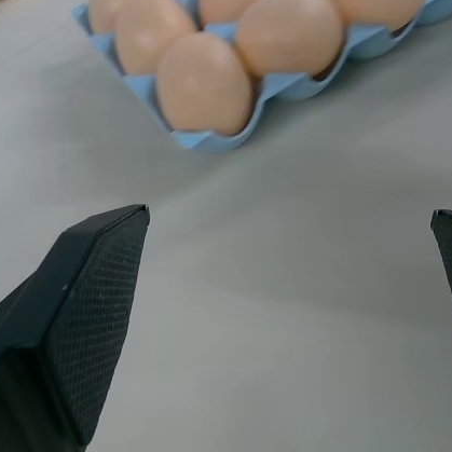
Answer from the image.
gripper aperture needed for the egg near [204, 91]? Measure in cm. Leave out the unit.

4.4

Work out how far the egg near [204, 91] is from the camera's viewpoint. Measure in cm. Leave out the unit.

18.1

